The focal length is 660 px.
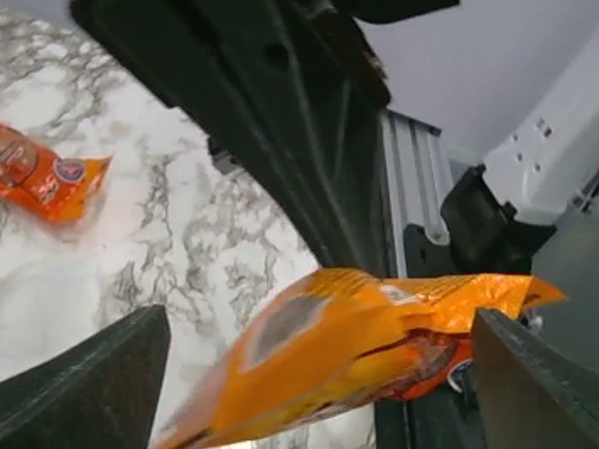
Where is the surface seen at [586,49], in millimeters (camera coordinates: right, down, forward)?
(203, -123, 454)

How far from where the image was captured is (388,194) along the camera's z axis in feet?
2.397

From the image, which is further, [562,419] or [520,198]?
[520,198]

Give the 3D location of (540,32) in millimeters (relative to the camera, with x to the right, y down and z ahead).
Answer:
(288, -228, 771)

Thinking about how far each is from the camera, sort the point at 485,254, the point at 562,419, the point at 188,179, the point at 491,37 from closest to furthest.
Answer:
the point at 562,419 < the point at 485,254 < the point at 188,179 < the point at 491,37

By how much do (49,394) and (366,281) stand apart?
10.7 centimetres

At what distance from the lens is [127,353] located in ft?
0.408

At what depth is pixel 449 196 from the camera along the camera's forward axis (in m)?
0.564

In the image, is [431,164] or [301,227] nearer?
[301,227]

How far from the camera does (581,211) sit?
858mm

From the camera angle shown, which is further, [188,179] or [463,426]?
[188,179]

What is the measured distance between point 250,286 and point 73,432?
0.460 meters

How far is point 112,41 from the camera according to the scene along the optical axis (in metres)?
0.208

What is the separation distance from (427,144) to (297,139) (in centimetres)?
65.4

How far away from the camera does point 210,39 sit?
0.683 ft

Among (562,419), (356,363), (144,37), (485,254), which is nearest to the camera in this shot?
(562,419)

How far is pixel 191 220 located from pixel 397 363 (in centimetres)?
43.5

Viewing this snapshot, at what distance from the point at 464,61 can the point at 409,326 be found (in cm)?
68.9

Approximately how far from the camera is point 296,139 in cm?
21.0

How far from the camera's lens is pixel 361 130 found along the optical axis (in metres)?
0.247

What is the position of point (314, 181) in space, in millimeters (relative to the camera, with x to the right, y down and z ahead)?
(5, -14, 210)

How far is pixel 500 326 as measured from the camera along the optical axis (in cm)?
12.7

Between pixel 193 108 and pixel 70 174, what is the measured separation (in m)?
0.358
